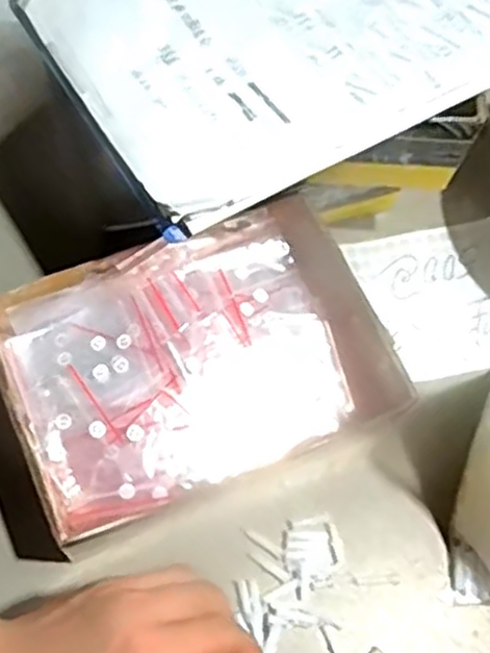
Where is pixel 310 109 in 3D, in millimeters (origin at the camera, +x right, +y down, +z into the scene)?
(39, -132, 479)

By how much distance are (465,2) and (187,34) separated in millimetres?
184

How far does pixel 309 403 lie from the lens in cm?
54.6

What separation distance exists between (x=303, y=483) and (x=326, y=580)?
6.9cm

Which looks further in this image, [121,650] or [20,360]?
[20,360]

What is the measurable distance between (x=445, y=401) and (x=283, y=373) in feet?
0.44

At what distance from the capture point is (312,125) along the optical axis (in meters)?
0.47

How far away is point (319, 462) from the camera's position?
55.3cm

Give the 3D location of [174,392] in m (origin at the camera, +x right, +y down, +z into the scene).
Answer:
(-0.049, 0.045, 0.508)

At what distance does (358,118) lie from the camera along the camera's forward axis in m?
0.48

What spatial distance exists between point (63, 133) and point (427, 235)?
1.024ft

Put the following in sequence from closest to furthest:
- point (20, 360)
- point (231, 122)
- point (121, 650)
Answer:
point (121, 650), point (231, 122), point (20, 360)

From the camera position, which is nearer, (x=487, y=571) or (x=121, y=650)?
(x=121, y=650)

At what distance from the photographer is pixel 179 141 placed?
46.1 centimetres

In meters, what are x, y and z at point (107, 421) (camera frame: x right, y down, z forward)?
(-0.092, 0.064, 0.495)

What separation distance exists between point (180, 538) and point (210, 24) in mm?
342

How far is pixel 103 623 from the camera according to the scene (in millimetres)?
358

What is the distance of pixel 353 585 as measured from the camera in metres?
0.52

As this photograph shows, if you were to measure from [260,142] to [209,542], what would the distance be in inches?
10.46

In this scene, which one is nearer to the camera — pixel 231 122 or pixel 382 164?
pixel 231 122

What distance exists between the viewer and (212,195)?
441 millimetres

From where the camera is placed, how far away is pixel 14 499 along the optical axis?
0.51 m

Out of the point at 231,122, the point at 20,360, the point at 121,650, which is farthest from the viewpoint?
the point at 20,360
